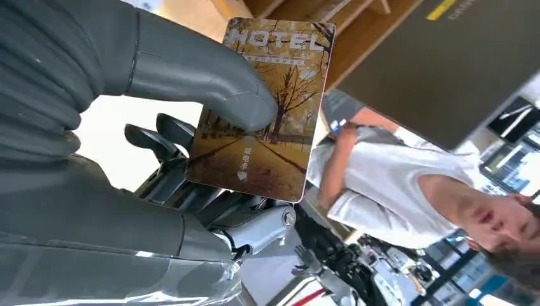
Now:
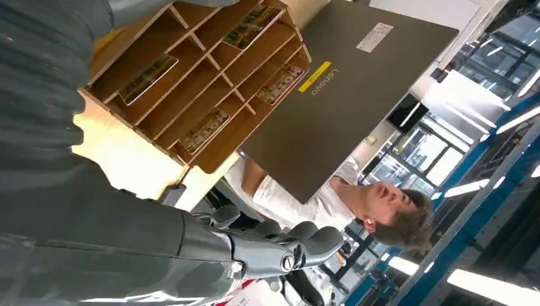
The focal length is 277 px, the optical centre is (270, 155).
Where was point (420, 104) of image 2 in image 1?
[531, 108]
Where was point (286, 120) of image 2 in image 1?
[412, 53]
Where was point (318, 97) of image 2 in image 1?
[460, 20]
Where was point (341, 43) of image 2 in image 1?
out of view
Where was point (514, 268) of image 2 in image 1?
out of view
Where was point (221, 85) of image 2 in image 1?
out of view
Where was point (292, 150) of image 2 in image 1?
[425, 86]
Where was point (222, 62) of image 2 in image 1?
out of view
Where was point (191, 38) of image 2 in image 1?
out of view
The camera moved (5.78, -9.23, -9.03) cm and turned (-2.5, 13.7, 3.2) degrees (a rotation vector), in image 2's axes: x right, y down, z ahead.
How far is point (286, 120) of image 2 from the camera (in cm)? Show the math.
In image 1: (412, 53)
Lens distortion: small
With the camera's turn undone = (412, 53) rotated by (2.5, -13.7, -3.2) degrees = (332, 43)
Parallax in y = 43 - 120 = -77 px
Pixels from centre = 43 - 155 = -112 px
Depth = (focal length · move down - pixels from centre · move ahead) / parallax = (277 · (-9.23) - (-112) · (-9.03)) / (-77) = (-2556.71 - 1011.36) / (-77) = -3568.07 / (-77) = 46.3 cm
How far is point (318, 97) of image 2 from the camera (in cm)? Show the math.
In image 1: (460, 20)
Lens distortion: small
With the camera's turn undone = (460, 20) rotated by (2.5, -13.7, -3.2) degrees = (371, 14)
Parallax in y = 14 - 97 = -83 px
Pixels from centre = 14 - 155 = -141 px
Depth = (focal length · move down - pixels from centre · move ahead) / parallax = (277 · (-9.23) - (-141) · (-9.03)) / (-83) = (-2556.71 - 1273.23) / (-83) = -3829.94 / (-83) = 46.1 cm
